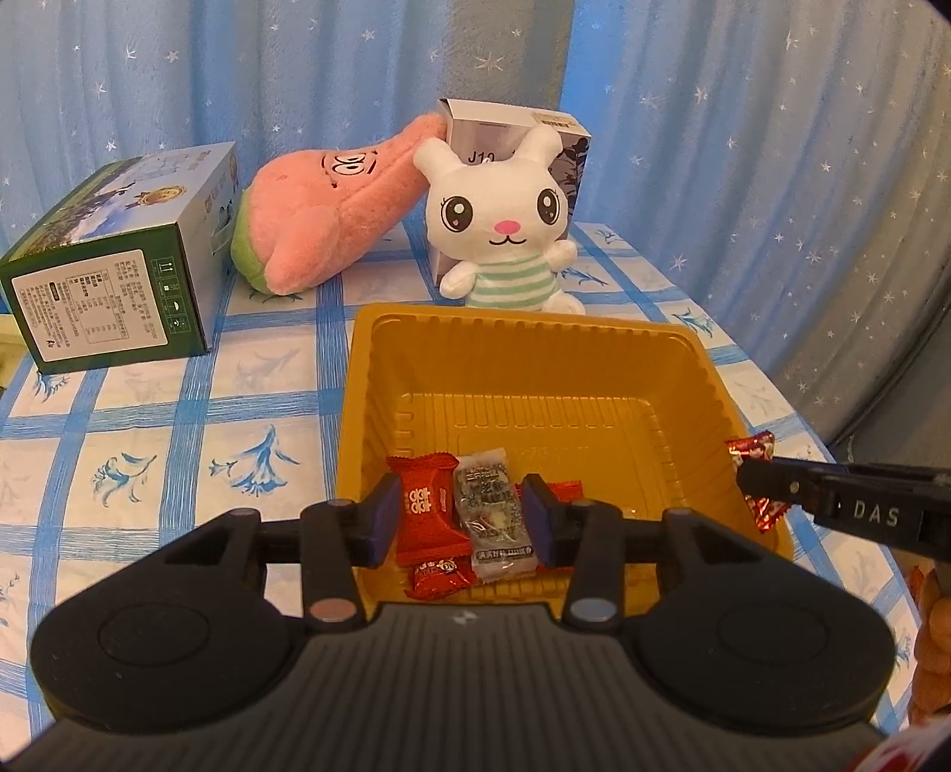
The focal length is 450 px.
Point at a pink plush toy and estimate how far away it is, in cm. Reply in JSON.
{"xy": [312, 210], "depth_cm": 35.4}
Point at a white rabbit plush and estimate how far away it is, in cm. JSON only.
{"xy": [497, 218], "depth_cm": 33.0}
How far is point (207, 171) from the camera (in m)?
0.346
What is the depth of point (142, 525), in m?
0.225
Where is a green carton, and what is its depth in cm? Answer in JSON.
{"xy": [117, 277], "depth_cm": 26.5}
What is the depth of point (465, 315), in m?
0.308
